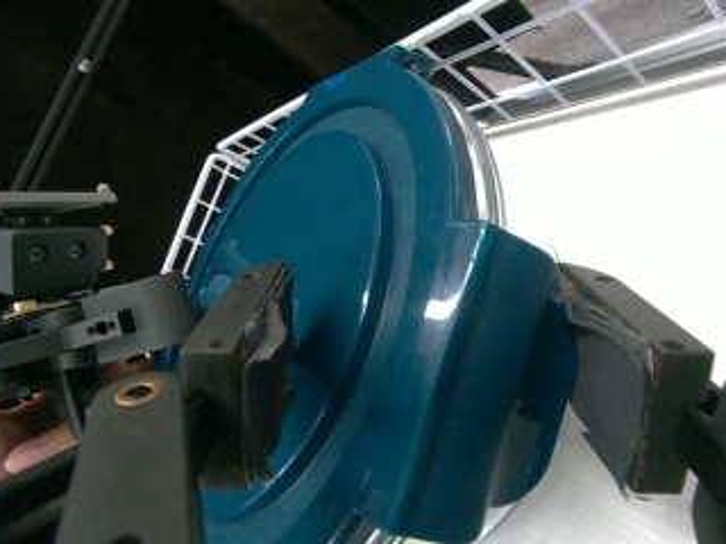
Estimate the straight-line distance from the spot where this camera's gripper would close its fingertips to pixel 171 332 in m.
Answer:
0.087

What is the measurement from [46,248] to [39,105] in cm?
97.3

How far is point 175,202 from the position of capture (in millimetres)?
1197

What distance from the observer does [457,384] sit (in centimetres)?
7.5

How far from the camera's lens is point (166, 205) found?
1182mm

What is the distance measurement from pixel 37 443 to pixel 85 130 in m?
1.024

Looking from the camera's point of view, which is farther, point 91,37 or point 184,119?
point 184,119

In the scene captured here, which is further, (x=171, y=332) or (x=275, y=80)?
(x=275, y=80)

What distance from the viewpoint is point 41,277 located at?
217mm

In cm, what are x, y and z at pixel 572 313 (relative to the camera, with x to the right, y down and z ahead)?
(3.7, 0.7, 8.5)

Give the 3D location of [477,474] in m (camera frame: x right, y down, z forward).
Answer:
(0.018, 0.032, 0.076)

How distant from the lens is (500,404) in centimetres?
7.6

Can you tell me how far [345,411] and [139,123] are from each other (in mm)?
1199

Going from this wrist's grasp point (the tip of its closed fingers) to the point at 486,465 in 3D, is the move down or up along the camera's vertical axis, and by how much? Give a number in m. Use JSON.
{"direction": "down", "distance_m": 0.022}

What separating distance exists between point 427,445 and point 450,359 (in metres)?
0.014

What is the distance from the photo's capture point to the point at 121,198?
1.116m

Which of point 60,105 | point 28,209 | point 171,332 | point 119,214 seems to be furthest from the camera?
point 119,214

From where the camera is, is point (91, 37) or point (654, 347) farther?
point (91, 37)

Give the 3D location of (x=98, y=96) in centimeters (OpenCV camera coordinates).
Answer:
(-56.1, -37.4, 106.0)

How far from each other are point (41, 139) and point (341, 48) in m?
0.810

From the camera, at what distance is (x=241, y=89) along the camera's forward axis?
1280 millimetres

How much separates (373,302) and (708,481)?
0.190 feet

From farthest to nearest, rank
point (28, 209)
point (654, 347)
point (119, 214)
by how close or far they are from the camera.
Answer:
1. point (119, 214)
2. point (28, 209)
3. point (654, 347)

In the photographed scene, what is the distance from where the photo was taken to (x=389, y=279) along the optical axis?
0.317ft

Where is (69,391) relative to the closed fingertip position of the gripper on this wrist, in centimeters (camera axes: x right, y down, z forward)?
(-11.8, 3.4, 6.6)

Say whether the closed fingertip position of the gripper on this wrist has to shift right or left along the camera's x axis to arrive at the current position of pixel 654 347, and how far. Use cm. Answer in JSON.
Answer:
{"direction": "right", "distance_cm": 2.8}

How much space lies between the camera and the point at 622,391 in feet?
0.237
